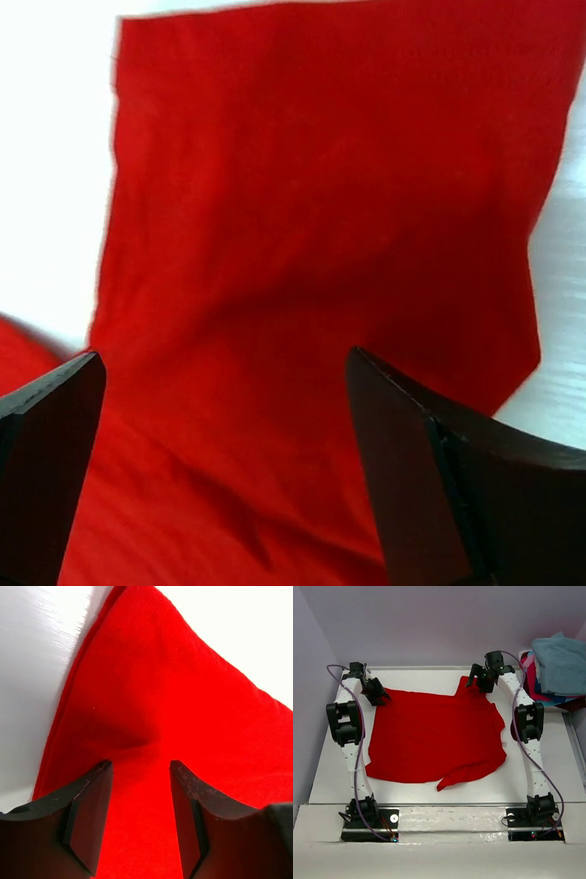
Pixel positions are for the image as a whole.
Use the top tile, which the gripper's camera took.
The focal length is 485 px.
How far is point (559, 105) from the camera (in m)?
0.116
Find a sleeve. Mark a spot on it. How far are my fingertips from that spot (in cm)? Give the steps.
Where the fingertips would meet: at (224, 359), depth ≈ 14.9 cm
Sleeve: at (337, 183), depth ≈ 14.2 cm
Forward = object depth − fingertip depth = 14.2 − 14.9 = -0.7 cm
Right of the fingertips ≈ 3.3 cm
Down from the fingertips ≈ -5.2 cm
Distance = √(forward² + right² + down²) = √((-0.7)² + 3.3² + (-5.2)²) = 6.2 cm
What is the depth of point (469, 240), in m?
0.132
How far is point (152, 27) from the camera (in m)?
0.163
